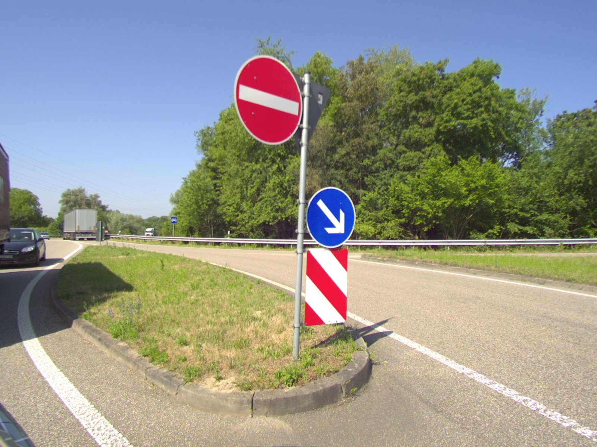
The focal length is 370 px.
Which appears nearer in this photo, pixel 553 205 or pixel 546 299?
pixel 546 299

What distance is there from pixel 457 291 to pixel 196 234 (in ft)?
132

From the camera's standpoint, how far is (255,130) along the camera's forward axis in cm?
317

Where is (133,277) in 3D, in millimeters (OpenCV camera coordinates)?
(-4254, 1360, 9446)

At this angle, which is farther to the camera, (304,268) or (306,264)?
(306,264)

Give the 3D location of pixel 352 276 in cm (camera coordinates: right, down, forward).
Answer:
(155, 149, 1074)

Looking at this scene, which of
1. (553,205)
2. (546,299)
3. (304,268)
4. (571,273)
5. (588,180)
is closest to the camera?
(546,299)

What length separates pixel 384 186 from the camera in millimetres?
33942

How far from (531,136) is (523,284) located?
42.6 meters

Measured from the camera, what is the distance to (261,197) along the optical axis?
31447mm

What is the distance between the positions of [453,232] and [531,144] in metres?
22.7

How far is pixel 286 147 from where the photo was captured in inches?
1304

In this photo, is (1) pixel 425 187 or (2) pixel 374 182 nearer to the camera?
(1) pixel 425 187

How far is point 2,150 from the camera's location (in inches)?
387

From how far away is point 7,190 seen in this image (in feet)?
35.5

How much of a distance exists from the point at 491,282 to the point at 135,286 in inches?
334

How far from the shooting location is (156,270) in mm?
11271

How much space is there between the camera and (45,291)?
8488 mm

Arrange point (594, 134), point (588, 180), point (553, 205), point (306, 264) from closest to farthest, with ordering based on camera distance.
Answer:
point (306, 264) → point (594, 134) → point (588, 180) → point (553, 205)

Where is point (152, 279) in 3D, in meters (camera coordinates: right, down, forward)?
(-3.78, 1.40, 9.52)

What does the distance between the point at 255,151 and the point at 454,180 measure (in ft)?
63.0

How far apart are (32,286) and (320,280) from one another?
24.1 feet

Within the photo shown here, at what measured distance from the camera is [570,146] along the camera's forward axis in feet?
104
